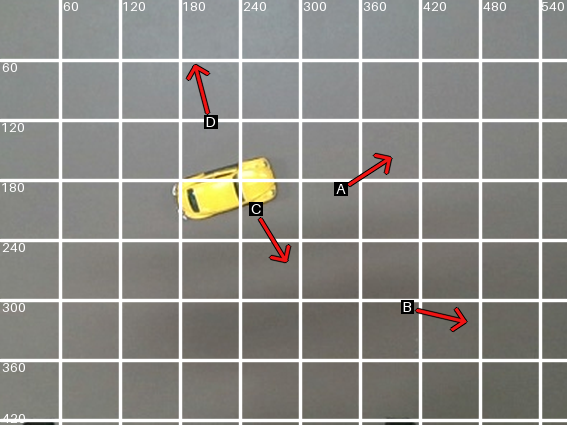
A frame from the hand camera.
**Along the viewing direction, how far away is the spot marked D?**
around 58.2 centimetres

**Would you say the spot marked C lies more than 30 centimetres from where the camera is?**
yes

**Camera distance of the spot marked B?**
around 64.3 centimetres

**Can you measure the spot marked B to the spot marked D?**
around 41.1 centimetres

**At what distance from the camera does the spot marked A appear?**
around 60.5 centimetres

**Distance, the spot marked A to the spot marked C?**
around 16.0 centimetres

